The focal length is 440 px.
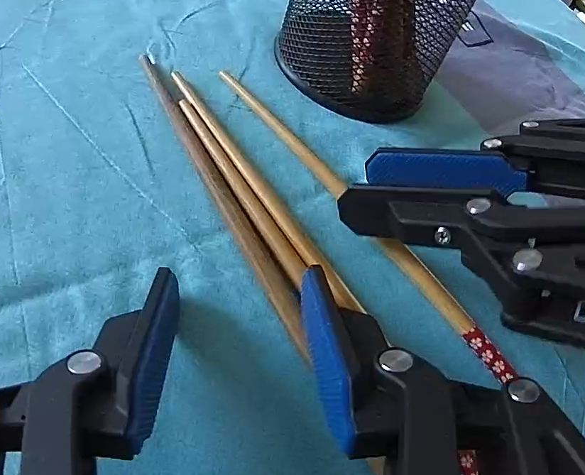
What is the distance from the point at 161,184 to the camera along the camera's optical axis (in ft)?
0.462

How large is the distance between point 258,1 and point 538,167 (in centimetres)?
16.6

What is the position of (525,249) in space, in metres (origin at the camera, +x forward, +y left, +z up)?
(0.097, -0.057, -0.005)

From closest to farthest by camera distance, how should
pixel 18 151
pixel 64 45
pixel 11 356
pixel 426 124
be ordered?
1. pixel 11 356
2. pixel 18 151
3. pixel 64 45
4. pixel 426 124

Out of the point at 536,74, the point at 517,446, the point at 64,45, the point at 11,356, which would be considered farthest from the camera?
the point at 536,74

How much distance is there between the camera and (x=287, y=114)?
0.174m

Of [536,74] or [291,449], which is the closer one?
[291,449]

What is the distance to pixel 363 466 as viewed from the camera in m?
0.113

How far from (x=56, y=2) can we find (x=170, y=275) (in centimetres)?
16.1

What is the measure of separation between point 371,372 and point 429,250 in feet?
0.278

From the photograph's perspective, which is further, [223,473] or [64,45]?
[64,45]

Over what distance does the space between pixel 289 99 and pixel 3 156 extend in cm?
11.7

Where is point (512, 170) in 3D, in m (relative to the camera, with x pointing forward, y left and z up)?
(0.134, -0.075, 0.020)

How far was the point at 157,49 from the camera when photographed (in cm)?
17.3

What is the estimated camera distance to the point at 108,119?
147mm

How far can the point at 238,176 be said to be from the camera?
0.490ft

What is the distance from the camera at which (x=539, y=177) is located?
139mm

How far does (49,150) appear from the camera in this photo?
13.3 cm

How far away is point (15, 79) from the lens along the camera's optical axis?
0.143m

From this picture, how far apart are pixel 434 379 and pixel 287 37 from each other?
0.518ft

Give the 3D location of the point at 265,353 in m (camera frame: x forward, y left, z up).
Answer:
(0.123, 0.007, -0.033)

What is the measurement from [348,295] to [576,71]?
0.312 meters
